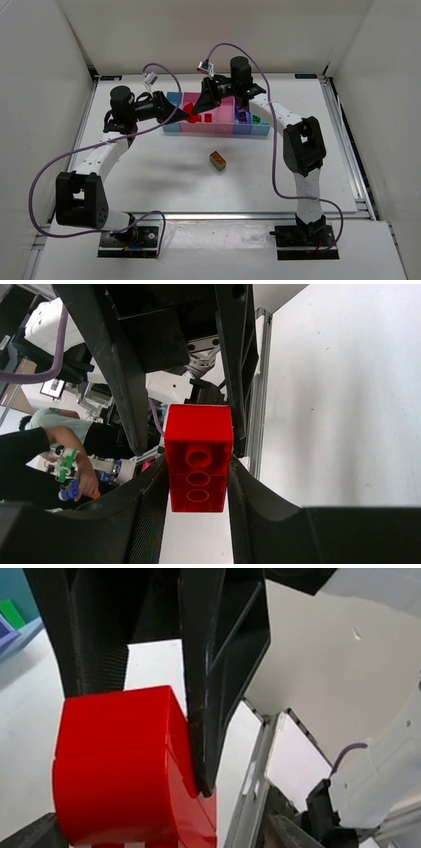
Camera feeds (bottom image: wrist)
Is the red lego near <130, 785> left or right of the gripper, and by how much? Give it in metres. Left: 0.007m
